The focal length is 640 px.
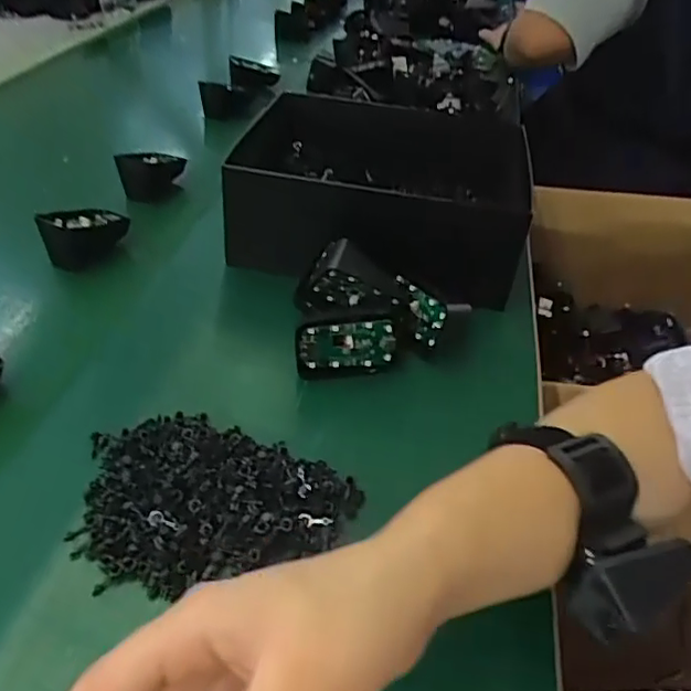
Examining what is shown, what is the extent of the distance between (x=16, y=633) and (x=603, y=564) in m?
0.256

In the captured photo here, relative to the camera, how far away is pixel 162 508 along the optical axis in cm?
32.4

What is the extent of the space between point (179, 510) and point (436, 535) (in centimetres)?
14.6

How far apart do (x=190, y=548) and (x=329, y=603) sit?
0.435ft

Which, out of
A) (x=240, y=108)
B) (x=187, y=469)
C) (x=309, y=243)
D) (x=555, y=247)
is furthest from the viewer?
(x=555, y=247)

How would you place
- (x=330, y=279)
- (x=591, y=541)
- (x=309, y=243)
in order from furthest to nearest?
1. (x=309, y=243)
2. (x=330, y=279)
3. (x=591, y=541)

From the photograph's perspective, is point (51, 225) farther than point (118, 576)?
Yes

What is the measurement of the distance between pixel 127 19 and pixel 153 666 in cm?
109.1

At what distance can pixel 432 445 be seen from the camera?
491 millimetres

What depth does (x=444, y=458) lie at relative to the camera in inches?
19.72

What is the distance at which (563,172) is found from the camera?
1.009 metres

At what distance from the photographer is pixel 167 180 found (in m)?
0.611

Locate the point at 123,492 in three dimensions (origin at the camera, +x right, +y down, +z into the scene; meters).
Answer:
(-0.115, 0.076, 0.330)

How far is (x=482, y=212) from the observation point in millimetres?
438

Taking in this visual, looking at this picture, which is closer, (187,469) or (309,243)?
(187,469)

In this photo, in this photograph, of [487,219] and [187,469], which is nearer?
[187,469]

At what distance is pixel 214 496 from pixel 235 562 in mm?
37

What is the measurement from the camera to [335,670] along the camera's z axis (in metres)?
0.197

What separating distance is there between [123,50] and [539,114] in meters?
0.686

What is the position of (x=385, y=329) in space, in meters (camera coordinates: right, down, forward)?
(0.026, -0.010, 0.417)

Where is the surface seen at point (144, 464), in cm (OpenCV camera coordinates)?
(-10.9, 6.4, 34.7)

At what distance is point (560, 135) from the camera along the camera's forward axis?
3.040 feet

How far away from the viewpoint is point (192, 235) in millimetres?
639
